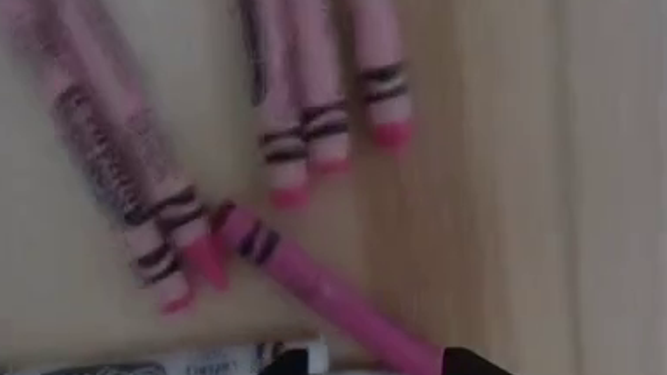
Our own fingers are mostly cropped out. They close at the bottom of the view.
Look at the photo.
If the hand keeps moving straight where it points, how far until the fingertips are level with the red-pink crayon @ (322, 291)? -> 2.1 centimetres
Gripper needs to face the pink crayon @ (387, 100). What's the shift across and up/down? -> 0.2 centimetres right / 4.7 centimetres up
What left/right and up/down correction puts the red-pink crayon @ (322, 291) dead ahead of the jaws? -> 1.1 centimetres left / 0.7 centimetres up
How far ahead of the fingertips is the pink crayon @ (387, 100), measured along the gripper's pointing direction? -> 2.7 centimetres
